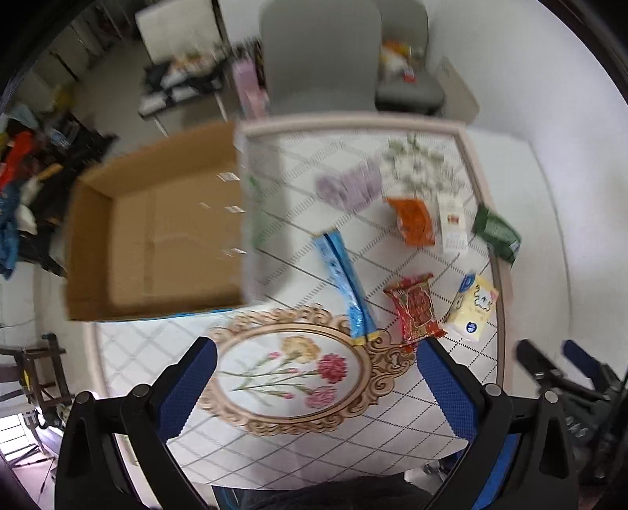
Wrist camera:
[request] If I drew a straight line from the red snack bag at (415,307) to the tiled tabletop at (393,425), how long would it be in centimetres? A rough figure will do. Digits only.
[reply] 20
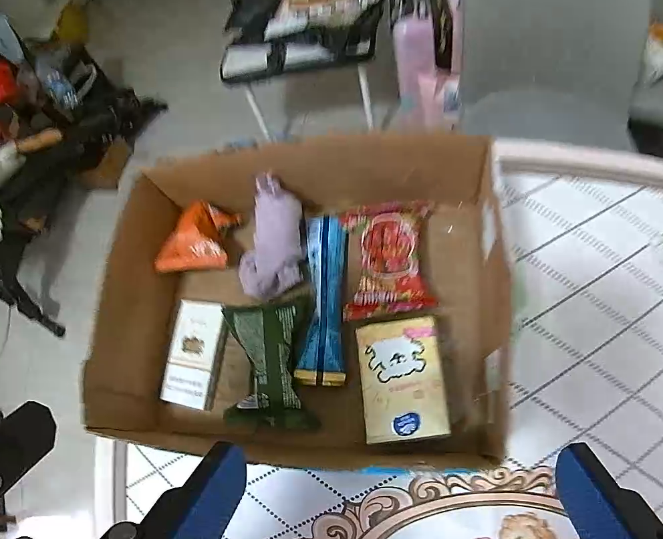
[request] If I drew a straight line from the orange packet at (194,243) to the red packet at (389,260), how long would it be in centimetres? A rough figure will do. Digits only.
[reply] 19
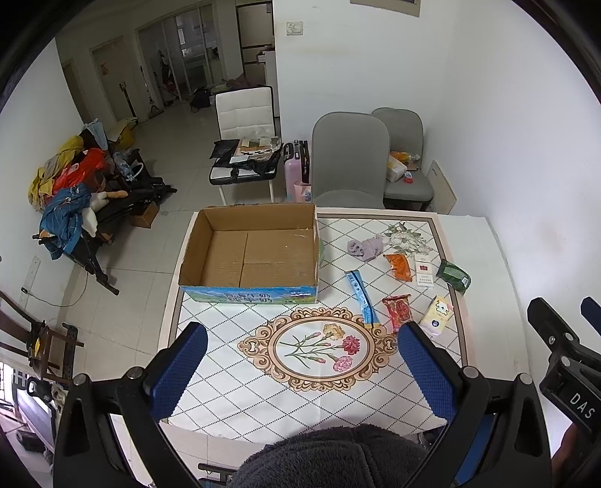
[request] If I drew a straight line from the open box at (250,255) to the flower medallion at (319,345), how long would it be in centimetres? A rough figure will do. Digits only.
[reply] 31
